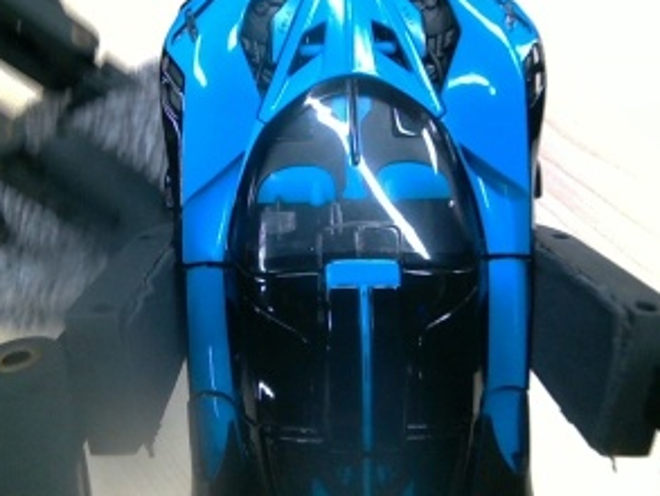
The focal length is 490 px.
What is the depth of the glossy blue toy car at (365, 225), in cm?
7.5
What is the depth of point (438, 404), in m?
0.07
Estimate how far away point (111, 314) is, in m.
0.06
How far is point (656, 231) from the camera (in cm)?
19.5
